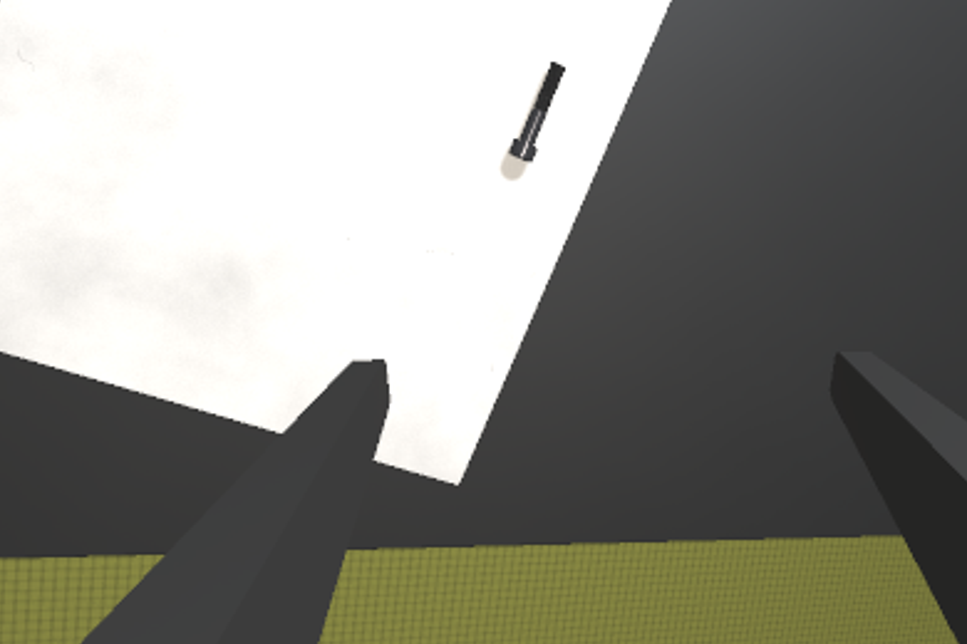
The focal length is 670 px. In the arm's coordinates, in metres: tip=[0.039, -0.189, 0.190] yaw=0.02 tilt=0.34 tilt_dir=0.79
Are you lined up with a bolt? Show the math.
Bolt: at (536, 115)
Going straight down, the gripper lands at: (476, 235)
Gap right in the image: about 0.028 m
Gap up in the image: about 0.057 m
Image right, in the arm's axes = (cos(yaw), sin(yaw)) = (cos(0.02), sin(0.02)) = (1.000, 0.020)
Image up, in the arm's axes = (-sin(yaw), cos(yaw)) = (-0.020, 1.000)
Move = gap right * image right + gap up * image up = 0.028 * (1.000, 0.020) + 0.057 * (-0.020, 1.000) = (0.027, 0.058) m
Target = tip + move = (0.039, -0.189) + (0.027, 0.058) = (0.066, -0.131) m
Length of the move = sqrt(0.027^2 + 0.058^2) = 0.064 m
Lined up (within 0.02 m)? 0.064 >= 0.02, so no
